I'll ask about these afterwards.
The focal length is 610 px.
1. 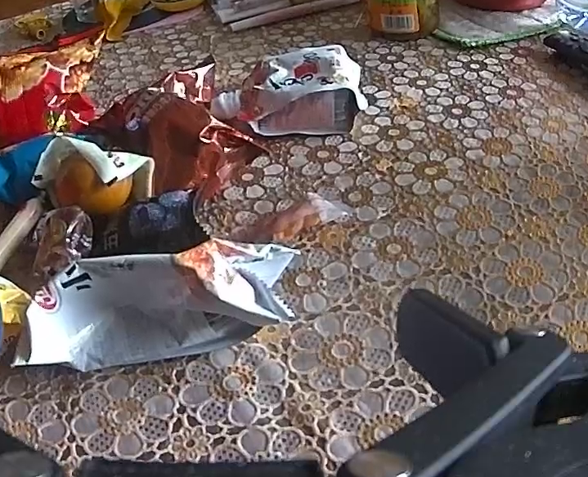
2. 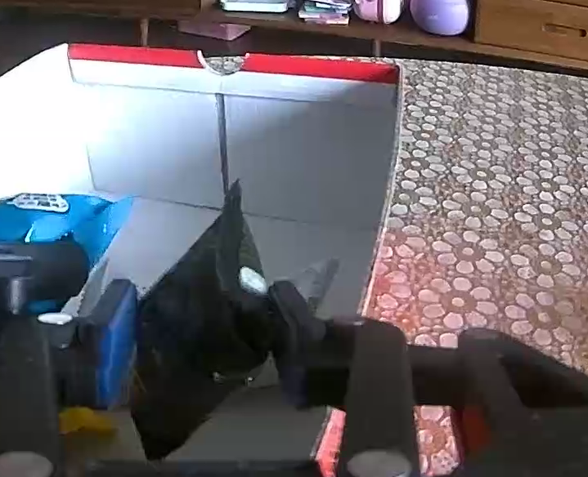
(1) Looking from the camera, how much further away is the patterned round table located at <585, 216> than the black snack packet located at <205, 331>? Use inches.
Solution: Roughly 9.9 in
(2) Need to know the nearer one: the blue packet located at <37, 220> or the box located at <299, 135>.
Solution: The blue packet
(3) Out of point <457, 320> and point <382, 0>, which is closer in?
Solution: Point <457, 320>
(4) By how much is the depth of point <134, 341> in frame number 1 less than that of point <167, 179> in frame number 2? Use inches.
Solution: 4.9 in
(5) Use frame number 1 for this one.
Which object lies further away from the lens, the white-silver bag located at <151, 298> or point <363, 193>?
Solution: Point <363, 193>
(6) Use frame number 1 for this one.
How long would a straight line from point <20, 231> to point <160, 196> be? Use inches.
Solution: Roughly 3.4 in
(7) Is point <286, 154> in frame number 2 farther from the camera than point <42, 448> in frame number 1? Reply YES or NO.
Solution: YES
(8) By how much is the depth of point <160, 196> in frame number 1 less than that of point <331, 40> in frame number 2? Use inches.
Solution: 61.8 in
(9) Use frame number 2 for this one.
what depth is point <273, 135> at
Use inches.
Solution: Roughly 13.6 in
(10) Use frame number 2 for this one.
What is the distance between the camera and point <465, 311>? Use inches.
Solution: Roughly 12.6 in
